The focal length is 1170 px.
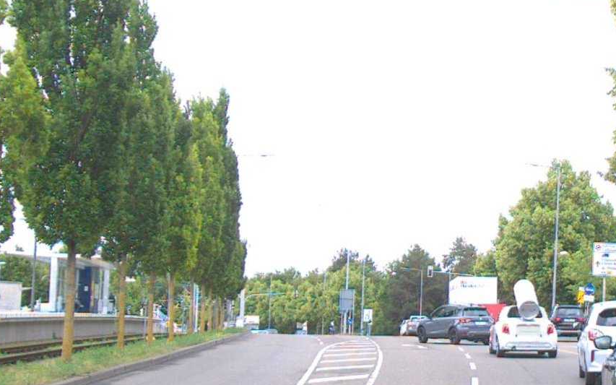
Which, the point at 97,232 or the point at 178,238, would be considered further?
the point at 178,238

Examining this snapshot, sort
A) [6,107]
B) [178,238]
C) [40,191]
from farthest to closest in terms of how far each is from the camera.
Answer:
[178,238], [40,191], [6,107]

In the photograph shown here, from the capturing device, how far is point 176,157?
31563 millimetres

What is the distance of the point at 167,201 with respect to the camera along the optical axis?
31601 millimetres

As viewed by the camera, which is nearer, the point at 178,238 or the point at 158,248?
the point at 158,248

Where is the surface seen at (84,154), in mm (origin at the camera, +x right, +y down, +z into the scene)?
(-4522, -716, 24772)

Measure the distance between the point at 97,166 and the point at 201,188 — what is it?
16.9 meters

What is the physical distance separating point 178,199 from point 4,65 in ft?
50.9

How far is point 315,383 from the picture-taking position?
20.4 metres

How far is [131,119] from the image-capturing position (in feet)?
85.1

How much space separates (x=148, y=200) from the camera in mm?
30849

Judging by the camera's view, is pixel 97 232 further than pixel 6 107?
Yes

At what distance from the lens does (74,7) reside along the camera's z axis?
25.5 m

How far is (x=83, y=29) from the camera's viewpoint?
2552cm

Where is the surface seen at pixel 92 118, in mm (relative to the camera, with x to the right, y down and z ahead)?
(-4581, -1497, 26083)

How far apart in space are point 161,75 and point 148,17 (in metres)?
1.49

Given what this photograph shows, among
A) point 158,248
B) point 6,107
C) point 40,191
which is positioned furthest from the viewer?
point 158,248

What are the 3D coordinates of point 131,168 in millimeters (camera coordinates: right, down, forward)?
(-3767, -473, 26029)

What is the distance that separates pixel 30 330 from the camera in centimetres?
4539

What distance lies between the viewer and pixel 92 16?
83.3 feet

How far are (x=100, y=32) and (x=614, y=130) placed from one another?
11446 mm

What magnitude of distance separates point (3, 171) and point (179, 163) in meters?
16.6

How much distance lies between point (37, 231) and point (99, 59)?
3640 millimetres
